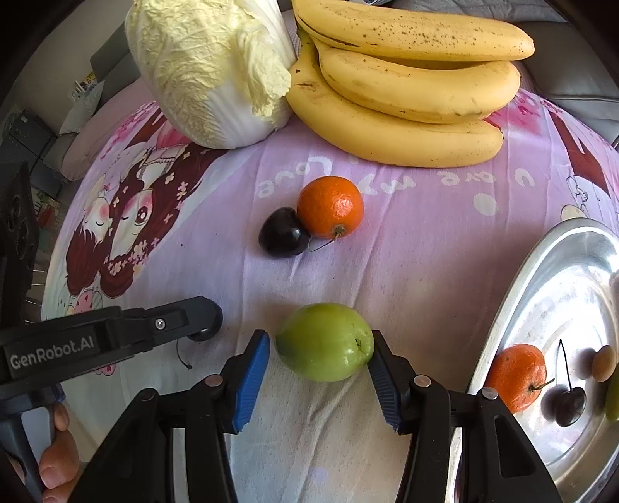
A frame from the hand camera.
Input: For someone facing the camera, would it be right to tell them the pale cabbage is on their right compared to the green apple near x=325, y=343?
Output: yes
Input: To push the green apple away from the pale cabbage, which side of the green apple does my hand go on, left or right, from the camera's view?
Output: left
